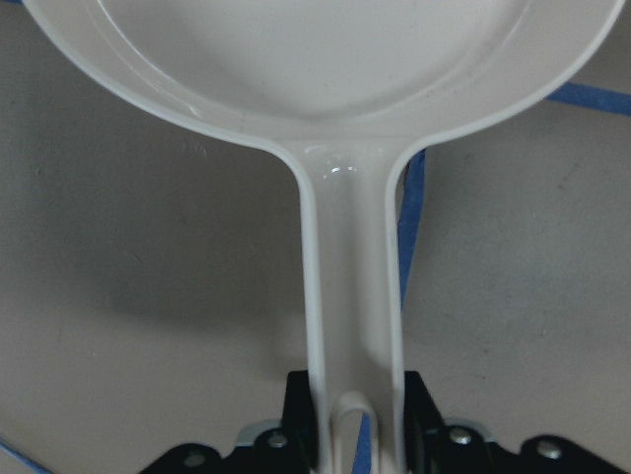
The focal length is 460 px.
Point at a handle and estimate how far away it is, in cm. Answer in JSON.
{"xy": [347, 182], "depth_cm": 15.4}
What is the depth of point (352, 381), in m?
0.145
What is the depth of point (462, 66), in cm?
19.3
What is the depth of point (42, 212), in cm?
19.8
